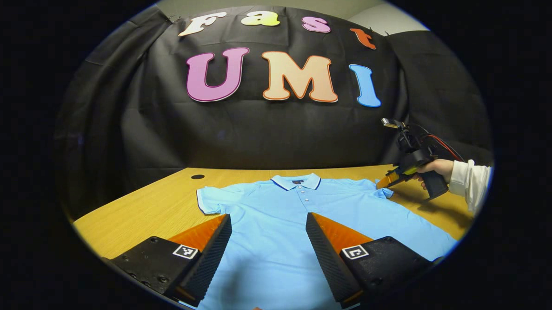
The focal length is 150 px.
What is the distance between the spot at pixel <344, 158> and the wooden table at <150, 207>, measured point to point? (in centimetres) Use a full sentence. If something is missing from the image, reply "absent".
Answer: Measured point to point, the spot at pixel <344, 158> and the wooden table at <150, 207> are 75 cm apart.
